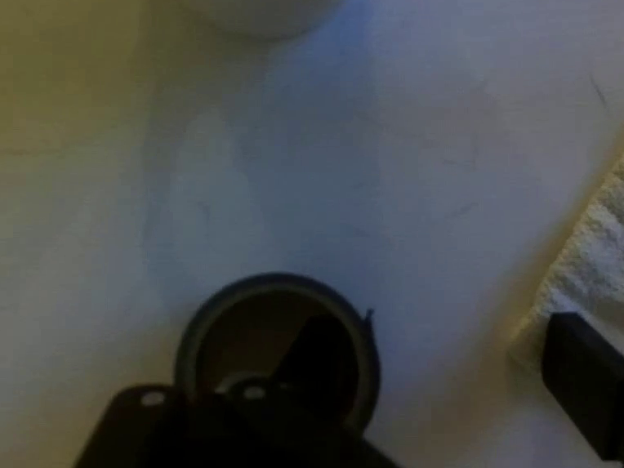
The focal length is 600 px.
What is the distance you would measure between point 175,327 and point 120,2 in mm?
89

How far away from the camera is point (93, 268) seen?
159 mm

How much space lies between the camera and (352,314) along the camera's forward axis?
0.161 metres

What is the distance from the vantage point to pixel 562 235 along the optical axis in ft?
0.570

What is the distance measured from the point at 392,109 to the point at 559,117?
0.051m

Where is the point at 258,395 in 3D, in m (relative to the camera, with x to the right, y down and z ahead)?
(-0.011, 0.033, 0.121)

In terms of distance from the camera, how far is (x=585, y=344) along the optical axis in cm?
13.9

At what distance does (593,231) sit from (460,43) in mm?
67

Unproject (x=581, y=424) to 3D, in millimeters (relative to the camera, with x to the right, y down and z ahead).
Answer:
(63, 45, 137)

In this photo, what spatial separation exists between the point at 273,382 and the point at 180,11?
0.106 m

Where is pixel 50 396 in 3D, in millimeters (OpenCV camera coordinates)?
(-67, 42, 155)

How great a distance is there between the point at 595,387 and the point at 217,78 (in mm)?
124

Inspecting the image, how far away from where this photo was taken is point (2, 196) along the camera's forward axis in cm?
15.9

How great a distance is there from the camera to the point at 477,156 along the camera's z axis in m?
0.173

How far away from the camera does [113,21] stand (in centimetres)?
16.6

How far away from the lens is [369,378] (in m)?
0.155

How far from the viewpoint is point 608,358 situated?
0.132 m

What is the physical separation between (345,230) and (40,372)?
8.8 cm
